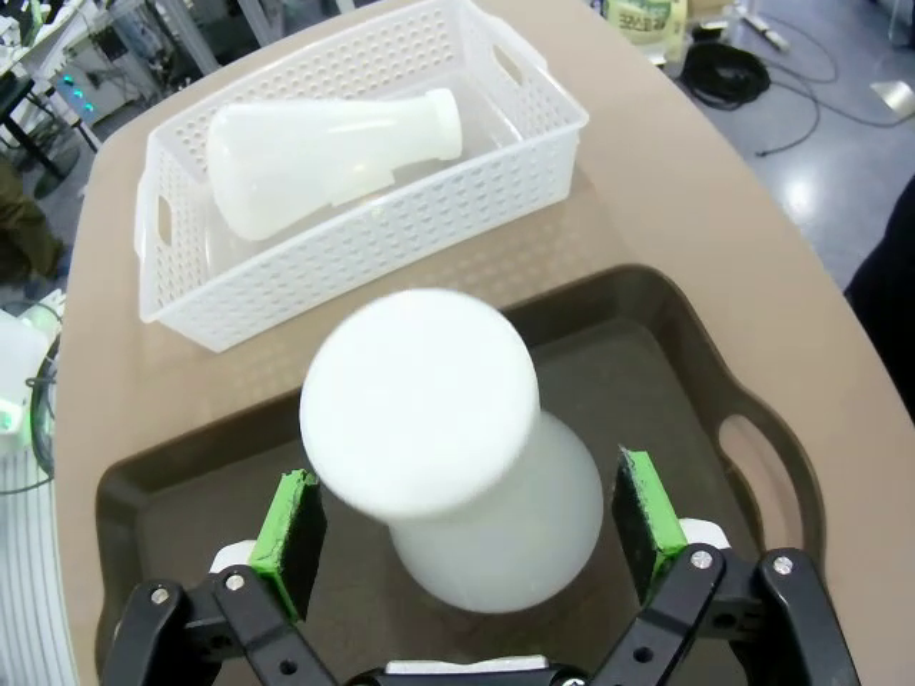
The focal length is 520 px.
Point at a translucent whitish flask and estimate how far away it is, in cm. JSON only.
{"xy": [426, 432], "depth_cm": 10.1}
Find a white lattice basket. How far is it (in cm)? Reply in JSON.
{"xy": [522, 122], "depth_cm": 34.4}
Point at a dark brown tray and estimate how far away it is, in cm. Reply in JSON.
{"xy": [634, 375], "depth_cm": 27.5}
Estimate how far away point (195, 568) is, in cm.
27.5
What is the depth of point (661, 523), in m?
0.101
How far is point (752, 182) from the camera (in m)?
0.317
